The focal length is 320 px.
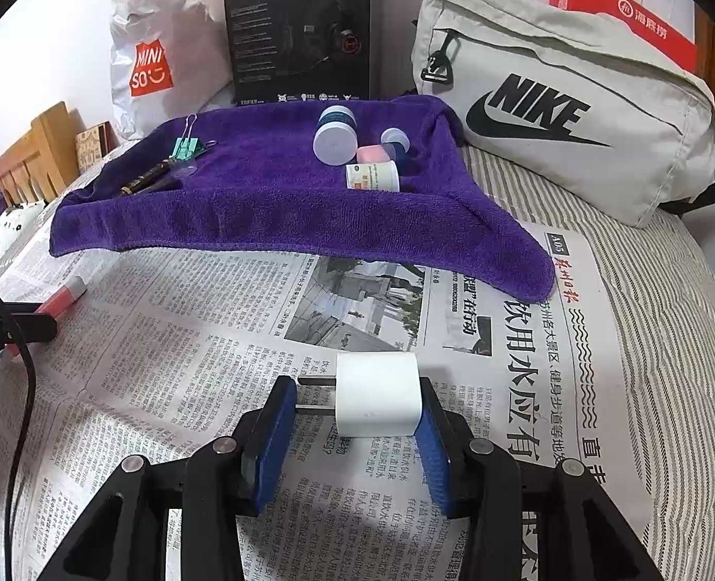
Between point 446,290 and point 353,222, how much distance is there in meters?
0.060

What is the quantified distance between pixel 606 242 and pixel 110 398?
1.146 feet

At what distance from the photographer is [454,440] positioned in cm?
7.8

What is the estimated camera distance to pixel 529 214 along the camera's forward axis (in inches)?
8.58

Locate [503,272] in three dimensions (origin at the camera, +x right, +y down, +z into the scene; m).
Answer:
(0.077, -0.010, 0.155)

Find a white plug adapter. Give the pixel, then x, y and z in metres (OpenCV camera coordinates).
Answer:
(378, 399), at (0.007, 0.035, 0.099)

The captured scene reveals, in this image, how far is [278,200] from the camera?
161mm

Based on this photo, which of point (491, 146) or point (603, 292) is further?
point (491, 146)

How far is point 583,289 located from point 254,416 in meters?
0.184

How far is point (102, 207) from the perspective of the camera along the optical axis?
0.177m

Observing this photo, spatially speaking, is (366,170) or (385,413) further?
(366,170)

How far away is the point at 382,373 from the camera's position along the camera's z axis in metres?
0.104

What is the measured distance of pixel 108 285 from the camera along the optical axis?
16.9 centimetres

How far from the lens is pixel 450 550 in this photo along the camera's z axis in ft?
0.250

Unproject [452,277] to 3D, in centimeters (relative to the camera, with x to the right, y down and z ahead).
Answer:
(5.2, -0.7, 16.7)

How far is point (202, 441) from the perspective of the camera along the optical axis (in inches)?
4.11

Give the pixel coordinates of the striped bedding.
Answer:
(680, 315)

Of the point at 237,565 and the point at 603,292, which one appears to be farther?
the point at 603,292

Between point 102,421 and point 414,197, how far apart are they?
18.6 centimetres
